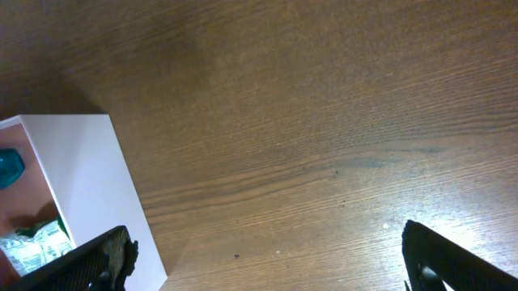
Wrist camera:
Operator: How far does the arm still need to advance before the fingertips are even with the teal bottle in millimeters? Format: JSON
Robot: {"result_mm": 175}
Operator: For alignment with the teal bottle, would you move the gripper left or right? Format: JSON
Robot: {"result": "left"}
